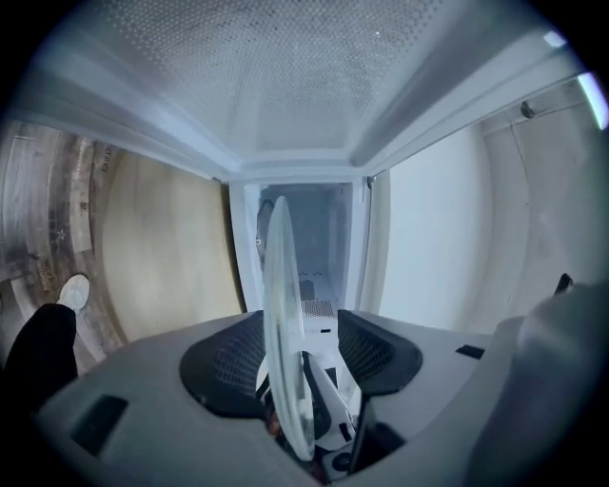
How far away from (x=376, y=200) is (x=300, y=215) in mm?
288

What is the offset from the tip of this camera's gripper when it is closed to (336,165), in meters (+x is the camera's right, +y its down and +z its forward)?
(0.030, -0.147, 0.051)

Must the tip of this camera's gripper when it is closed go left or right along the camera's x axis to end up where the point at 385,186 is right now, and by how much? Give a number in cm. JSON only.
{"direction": "right", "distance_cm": 12.6}

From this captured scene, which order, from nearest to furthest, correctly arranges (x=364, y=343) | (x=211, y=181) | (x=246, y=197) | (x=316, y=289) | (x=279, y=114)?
(x=364, y=343)
(x=279, y=114)
(x=211, y=181)
(x=246, y=197)
(x=316, y=289)

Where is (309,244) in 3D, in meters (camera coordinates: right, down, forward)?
(0.016, 0.012, 0.498)

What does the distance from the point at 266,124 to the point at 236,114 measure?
0.087 feet

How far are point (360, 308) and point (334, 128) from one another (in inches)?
11.96

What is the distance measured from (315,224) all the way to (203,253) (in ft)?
1.181

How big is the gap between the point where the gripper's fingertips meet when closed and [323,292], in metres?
0.300

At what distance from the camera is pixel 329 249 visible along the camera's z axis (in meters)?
0.483

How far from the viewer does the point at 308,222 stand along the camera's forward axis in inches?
18.81

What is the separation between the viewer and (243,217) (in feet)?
0.733

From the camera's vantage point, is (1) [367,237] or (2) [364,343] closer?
(2) [364,343]

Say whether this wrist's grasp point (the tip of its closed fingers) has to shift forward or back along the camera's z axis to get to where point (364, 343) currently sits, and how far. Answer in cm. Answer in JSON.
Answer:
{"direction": "back", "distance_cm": 4.6}

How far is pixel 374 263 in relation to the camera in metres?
0.243

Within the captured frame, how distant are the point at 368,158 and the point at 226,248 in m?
0.257

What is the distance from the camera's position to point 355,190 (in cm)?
21.6

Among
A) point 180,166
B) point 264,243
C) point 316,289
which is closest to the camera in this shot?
point 180,166

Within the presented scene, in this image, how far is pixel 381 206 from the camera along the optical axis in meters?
0.219

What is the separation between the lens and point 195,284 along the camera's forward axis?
0.512 feet

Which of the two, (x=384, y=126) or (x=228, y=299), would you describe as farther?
(x=228, y=299)

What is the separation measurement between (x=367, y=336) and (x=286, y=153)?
17.6 centimetres

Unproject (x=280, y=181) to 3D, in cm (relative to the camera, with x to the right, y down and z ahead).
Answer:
(-3.8, -9.3, 20.8)

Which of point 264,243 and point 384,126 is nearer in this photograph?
point 384,126

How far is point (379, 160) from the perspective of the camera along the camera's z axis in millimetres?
137

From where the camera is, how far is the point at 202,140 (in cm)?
9.2

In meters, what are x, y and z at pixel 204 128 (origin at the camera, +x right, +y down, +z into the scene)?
(-0.081, -0.090, 0.082)
